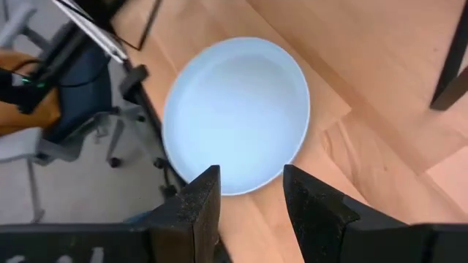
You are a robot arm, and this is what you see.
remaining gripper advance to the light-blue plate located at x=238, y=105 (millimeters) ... 188
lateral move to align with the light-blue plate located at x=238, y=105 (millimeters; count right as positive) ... -4
